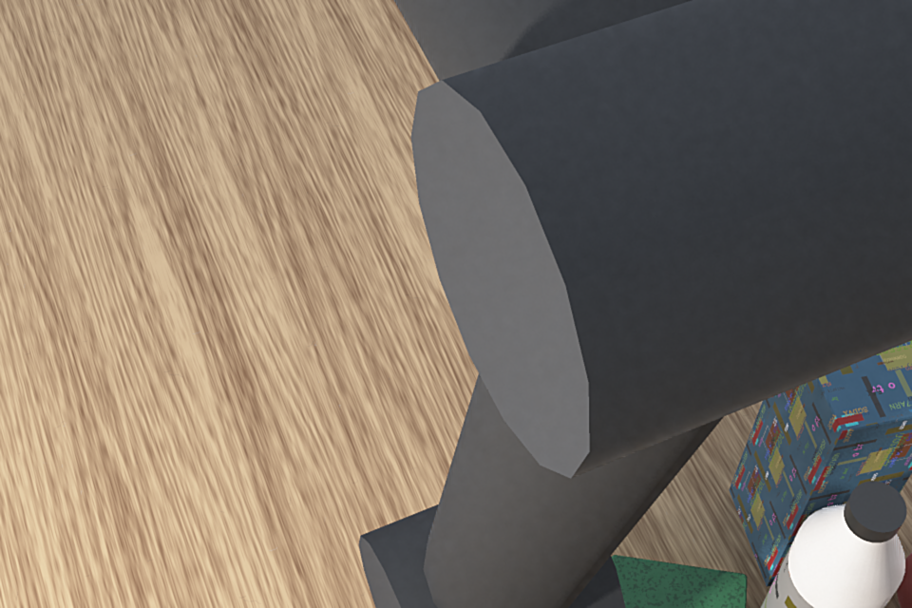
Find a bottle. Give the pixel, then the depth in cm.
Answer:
(845,554), 74.9 cm

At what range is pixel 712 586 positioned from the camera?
880 millimetres

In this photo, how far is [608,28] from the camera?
1.026 feet

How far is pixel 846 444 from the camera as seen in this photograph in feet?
2.491

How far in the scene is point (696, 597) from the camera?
2.875 ft

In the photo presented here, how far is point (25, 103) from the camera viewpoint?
115.3cm

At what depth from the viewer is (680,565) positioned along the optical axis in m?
0.888

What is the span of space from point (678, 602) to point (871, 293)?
60.6 centimetres

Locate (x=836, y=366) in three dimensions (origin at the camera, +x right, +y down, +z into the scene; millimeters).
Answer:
(90, 15, 326)

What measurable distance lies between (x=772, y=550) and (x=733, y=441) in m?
0.108

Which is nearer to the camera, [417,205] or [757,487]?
[757,487]

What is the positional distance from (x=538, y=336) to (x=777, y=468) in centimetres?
58.8

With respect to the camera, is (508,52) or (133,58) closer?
(508,52)

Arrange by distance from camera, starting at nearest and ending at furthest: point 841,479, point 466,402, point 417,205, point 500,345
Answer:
point 500,345 → point 841,479 → point 466,402 → point 417,205

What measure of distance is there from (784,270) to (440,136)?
0.277 ft

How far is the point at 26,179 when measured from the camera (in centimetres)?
110.6

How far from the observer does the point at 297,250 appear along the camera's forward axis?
1.069 metres

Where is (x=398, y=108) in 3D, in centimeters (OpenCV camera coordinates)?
(-4.8, -16.3, 115.5)
